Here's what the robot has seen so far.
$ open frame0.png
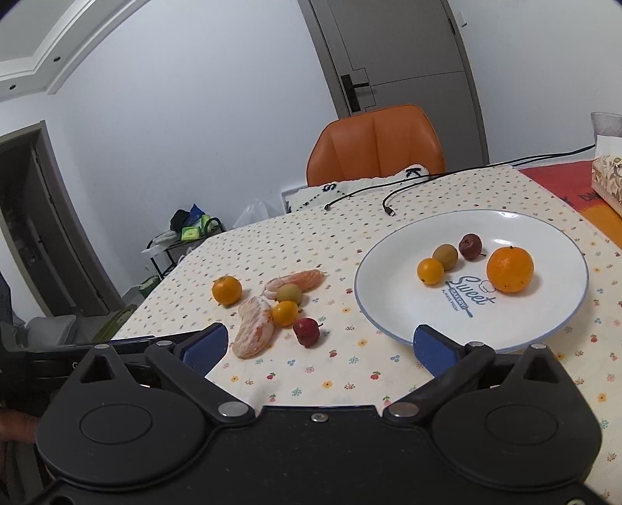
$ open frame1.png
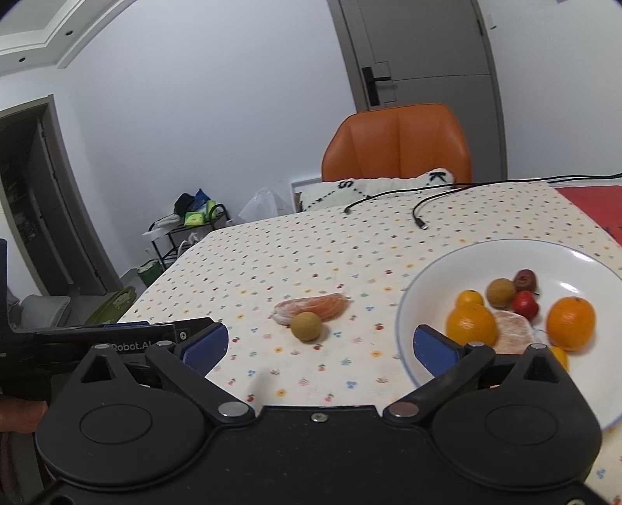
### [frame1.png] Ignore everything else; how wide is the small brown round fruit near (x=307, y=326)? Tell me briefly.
About 0.027 m across.

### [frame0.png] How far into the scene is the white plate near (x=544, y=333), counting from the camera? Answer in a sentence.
I'd say 0.129 m.

